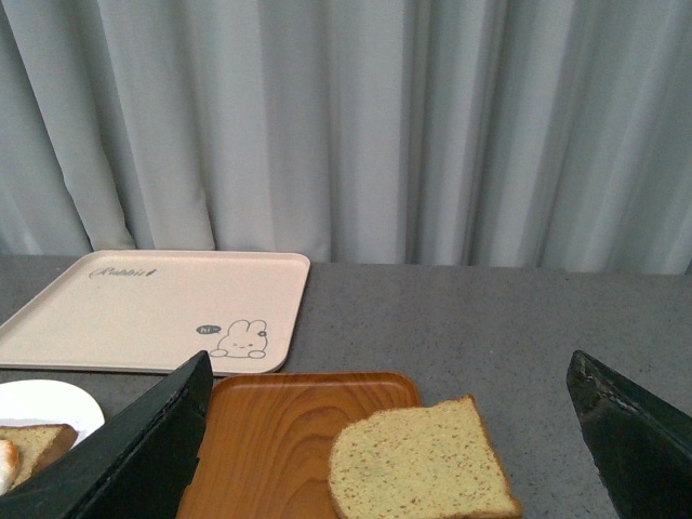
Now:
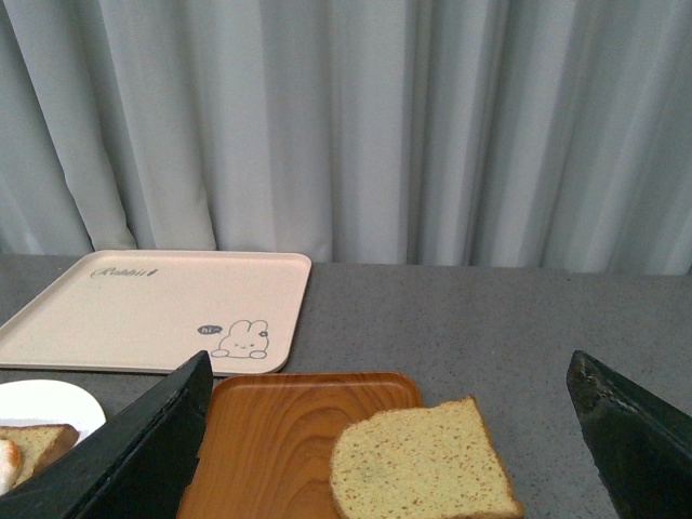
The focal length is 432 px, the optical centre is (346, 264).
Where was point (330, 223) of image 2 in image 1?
[328, 223]
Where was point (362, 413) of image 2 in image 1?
[361, 413]
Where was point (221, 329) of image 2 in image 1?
[219, 329]
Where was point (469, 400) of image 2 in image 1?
[468, 399]
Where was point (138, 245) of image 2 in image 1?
[137, 246]
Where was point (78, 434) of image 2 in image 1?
[77, 434]
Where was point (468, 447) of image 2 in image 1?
[466, 446]
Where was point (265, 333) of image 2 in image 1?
[264, 333]
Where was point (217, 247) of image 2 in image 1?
[216, 246]
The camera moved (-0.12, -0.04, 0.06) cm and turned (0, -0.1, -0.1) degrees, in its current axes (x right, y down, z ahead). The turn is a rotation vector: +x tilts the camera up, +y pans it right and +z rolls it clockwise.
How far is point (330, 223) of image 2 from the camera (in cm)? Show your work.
Match in image 1: (328, 223)
Lens distortion: small
Corrected for the turn = (328, 223) rotated by (0, 0.1, 0.1) degrees = (329, 223)
Shift in x = 329 - 330 = -1 px, too small to triangulate
Estimated depth: about 68.3 cm
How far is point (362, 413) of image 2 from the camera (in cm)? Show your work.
Match in image 1: (361, 413)
Lens distortion: small
Corrected for the turn = (361, 413) rotated by (0, 0.1, 0.1) degrees = (361, 413)
Shift in x = 361 - 362 = -1 px, too small to triangulate
Estimated depth: about 43.8 cm
